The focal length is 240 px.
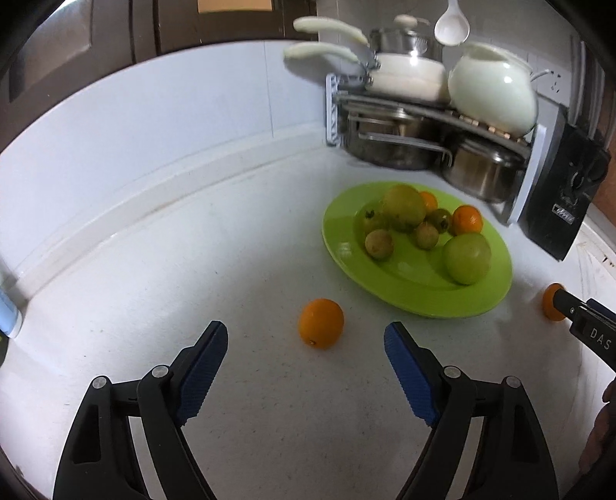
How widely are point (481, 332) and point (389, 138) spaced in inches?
11.76

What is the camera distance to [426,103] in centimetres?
28.4

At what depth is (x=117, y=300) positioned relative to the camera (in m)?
0.197

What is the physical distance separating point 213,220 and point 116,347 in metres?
0.198

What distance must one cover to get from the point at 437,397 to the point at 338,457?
9.1 centimetres

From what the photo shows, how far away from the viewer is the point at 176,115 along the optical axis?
10.85 inches

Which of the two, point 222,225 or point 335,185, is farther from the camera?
point 335,185

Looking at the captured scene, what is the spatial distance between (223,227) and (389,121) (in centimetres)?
30.6

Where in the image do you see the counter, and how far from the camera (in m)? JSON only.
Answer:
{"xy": [191, 269], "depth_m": 0.227}

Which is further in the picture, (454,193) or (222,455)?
(454,193)

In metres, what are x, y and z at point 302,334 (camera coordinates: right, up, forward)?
(-0.002, -0.049, 0.154)

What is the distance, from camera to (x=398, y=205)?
0.737 feet

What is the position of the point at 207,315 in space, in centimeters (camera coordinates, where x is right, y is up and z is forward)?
(-8.4, -4.7, 18.7)

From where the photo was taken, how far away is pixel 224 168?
0.369 meters

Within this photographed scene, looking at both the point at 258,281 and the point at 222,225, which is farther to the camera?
the point at 222,225

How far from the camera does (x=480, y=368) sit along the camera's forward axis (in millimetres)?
134

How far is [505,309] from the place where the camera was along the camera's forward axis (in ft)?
0.548

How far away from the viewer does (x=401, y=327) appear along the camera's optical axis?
0.326ft

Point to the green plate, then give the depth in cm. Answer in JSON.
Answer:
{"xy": [403, 296], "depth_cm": 17.3}
